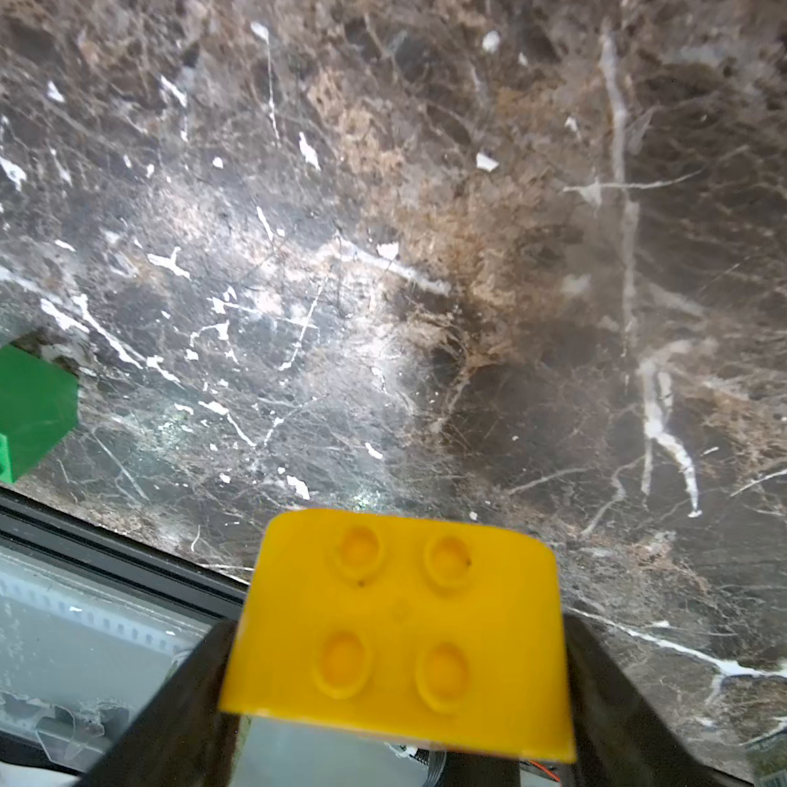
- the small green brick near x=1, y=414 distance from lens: 174 mm
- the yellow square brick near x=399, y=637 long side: 57 mm
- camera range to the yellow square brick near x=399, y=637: 72 mm
